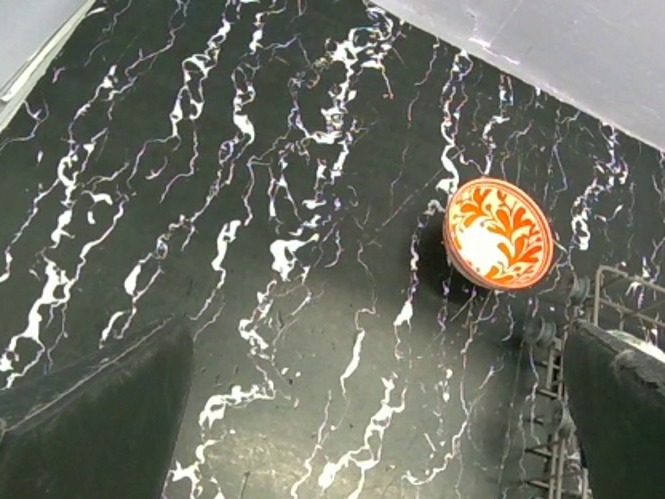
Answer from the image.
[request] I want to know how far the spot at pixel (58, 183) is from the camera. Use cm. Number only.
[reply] 54.1
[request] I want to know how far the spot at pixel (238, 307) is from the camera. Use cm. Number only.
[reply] 54.3
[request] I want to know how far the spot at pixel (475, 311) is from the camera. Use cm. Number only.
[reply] 61.1
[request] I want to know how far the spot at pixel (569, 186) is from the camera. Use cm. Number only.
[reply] 71.3
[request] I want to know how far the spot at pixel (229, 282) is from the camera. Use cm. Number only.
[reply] 55.0
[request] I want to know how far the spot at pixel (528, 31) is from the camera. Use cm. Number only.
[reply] 72.1
